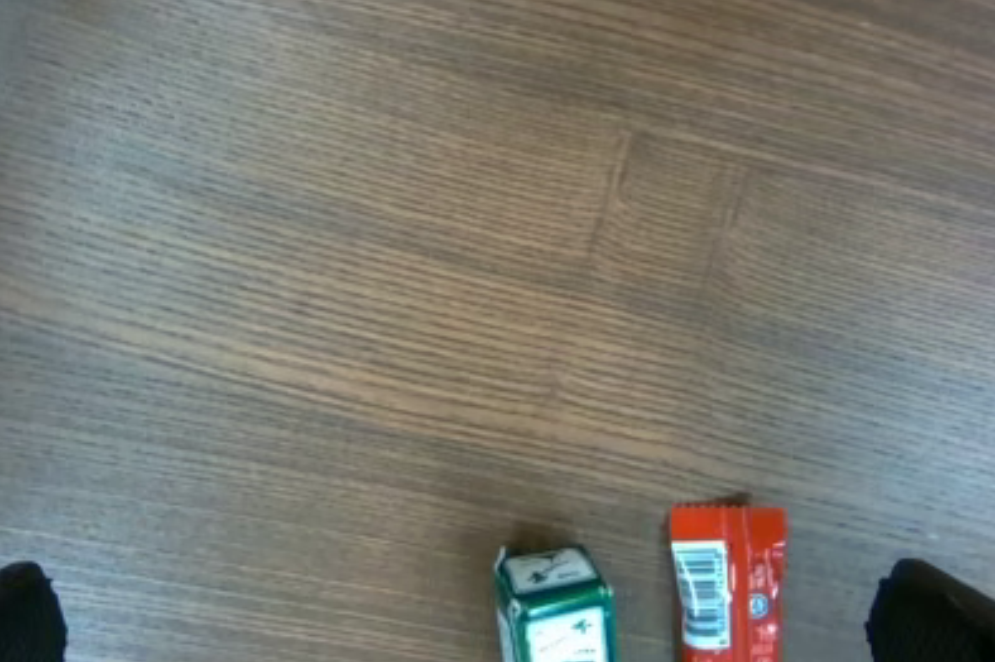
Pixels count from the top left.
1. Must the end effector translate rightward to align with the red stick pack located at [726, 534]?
Yep.
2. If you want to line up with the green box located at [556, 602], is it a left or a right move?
right
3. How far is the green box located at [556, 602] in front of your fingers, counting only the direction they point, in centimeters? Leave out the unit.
9
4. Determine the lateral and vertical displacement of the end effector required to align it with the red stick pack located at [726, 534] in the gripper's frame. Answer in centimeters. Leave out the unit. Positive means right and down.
8, 10
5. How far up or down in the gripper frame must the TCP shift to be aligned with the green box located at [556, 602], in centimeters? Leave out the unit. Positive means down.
9
